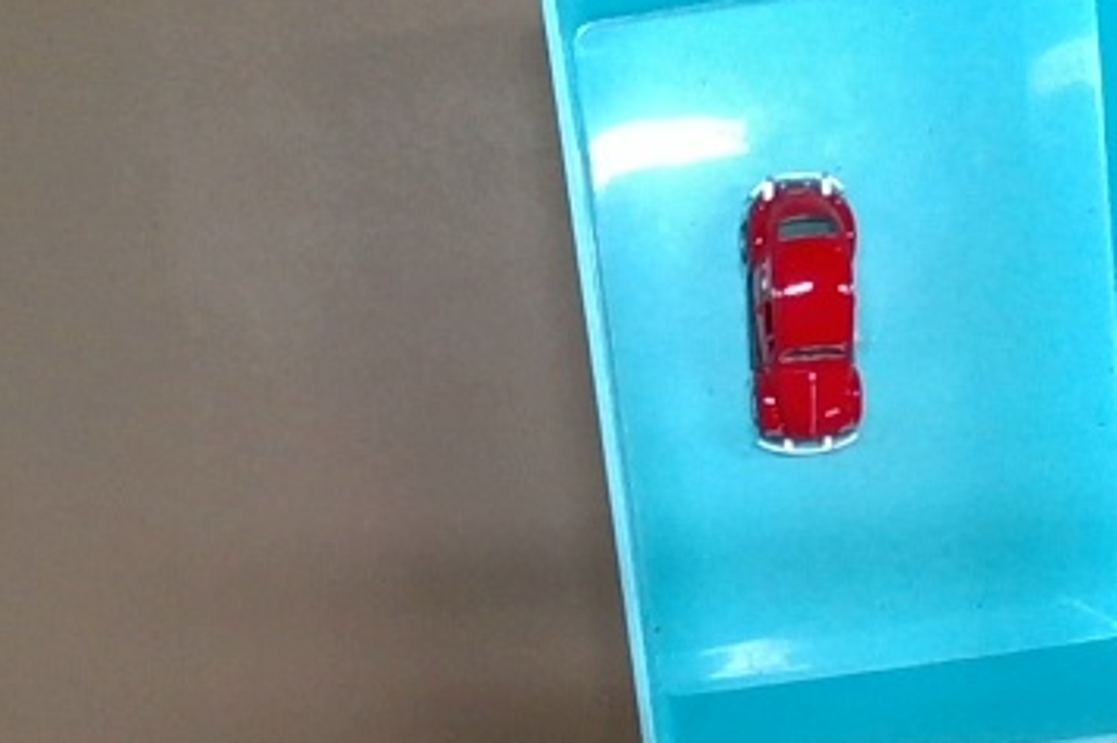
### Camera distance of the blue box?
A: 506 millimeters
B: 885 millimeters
A

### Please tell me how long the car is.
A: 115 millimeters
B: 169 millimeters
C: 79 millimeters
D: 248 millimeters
A

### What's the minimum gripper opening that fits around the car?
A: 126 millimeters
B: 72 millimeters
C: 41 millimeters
C

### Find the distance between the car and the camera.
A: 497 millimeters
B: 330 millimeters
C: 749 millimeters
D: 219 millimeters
A

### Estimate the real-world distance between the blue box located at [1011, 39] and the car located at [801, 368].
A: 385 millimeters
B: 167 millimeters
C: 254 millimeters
B

